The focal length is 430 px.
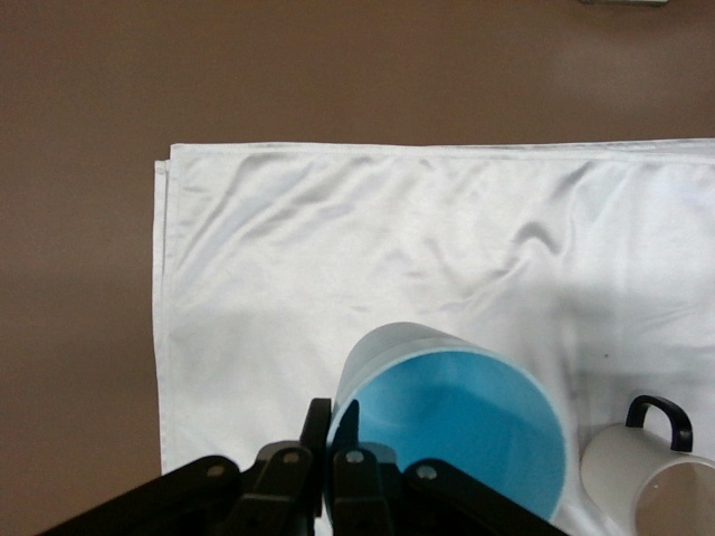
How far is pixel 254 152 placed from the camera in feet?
1.336

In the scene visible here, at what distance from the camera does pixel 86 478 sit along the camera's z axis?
41.7 centimetres

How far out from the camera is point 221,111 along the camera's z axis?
0.409 meters

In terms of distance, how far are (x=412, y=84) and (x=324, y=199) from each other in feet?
0.453

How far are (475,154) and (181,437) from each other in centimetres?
39.1

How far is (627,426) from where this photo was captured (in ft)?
1.341

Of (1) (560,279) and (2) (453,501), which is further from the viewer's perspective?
(1) (560,279)

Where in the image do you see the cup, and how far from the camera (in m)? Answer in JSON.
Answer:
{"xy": [458, 430], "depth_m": 0.188}

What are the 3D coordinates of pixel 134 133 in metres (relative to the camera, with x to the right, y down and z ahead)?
(-0.216, -0.133, 0.410)

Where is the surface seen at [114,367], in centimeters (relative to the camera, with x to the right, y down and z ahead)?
(-23.8, 9.2, 41.5)

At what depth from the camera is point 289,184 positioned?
1.341ft

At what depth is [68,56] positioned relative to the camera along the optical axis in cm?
40.8

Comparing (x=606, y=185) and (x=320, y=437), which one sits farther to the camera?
(x=606, y=185)

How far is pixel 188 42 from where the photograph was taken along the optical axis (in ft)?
1.339

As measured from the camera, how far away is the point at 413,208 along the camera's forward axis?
41.2 cm

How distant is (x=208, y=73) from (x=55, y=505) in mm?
442

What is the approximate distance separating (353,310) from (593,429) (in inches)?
10.29

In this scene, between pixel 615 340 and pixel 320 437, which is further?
pixel 615 340
